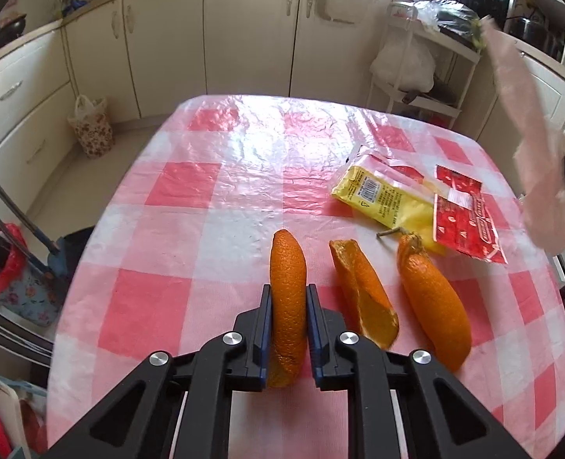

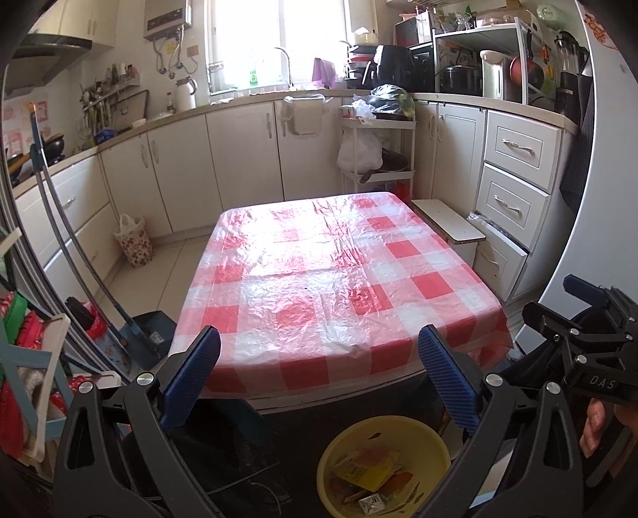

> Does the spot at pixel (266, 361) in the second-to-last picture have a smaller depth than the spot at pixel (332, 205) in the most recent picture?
yes
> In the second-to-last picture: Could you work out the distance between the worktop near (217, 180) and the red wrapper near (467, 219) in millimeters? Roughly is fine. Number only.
218
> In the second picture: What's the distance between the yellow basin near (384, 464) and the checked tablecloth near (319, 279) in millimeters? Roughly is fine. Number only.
437
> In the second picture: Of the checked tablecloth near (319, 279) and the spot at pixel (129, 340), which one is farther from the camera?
spot at pixel (129, 340)
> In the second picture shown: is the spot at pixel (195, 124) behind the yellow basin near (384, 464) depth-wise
yes
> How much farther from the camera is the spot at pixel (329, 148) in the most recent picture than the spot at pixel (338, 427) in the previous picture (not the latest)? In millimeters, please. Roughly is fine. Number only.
1159
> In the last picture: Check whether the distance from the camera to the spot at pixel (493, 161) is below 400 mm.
no
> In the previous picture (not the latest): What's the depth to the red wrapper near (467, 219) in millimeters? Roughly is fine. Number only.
167
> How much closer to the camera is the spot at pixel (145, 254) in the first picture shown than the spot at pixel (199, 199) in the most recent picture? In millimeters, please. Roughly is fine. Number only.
1126
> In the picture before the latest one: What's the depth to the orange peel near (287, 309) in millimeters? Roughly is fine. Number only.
104
